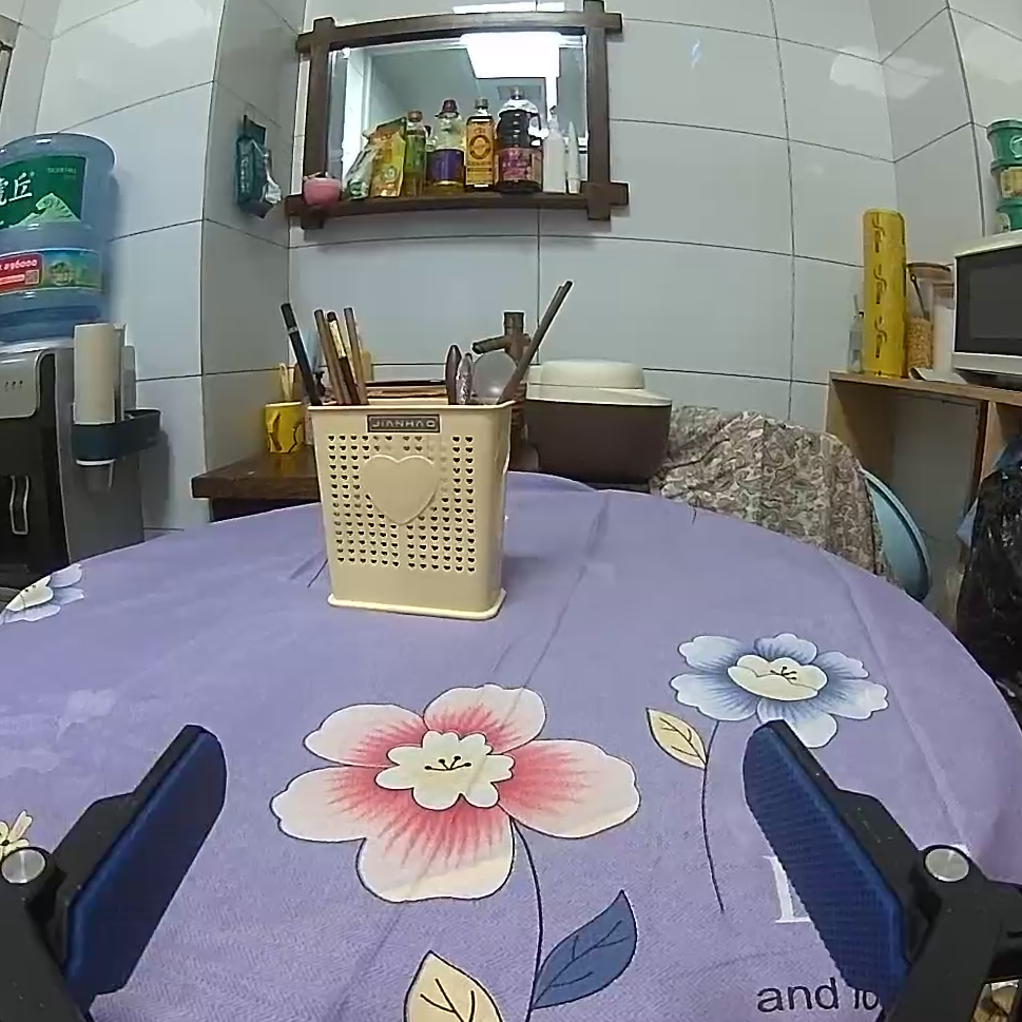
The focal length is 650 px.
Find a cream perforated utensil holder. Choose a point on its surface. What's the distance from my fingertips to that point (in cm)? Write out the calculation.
Where the fingertips would meet: pixel (490, 721), depth ~ 12.9 cm
Cream perforated utensil holder: pixel (409, 478), depth ~ 45.4 cm
Ahead = object depth - fingertip depth = 45.4 - 12.9 = 32.5 cm
Right of the fingertips ~ -5.4 cm
Down from the fingertips ~ -8.2 cm
Total distance = sqrt(ahead**2 + right**2 + down**2) = sqrt(32.5**2 + (-5.4)**2 + (-8.2)**2) = 34.0 cm
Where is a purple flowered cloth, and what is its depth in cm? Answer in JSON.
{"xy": [485, 953], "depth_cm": 19.0}
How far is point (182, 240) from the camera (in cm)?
103.1
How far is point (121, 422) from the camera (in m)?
0.95
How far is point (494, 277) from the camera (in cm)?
137.9
